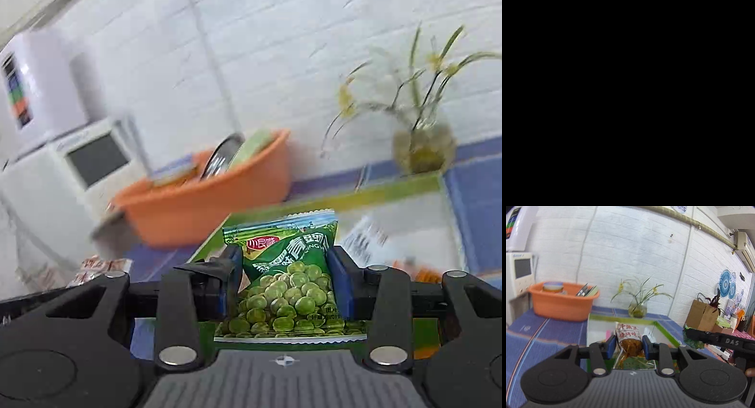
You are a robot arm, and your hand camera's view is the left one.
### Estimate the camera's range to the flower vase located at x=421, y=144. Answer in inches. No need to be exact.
20 in

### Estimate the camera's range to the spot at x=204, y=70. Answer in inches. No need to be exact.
29 in

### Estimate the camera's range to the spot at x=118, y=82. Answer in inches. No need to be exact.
33 in

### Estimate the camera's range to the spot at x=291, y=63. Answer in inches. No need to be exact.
26 in

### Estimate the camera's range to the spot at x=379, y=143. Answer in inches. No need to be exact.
26 in

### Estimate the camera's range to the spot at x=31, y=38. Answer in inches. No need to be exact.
26 in

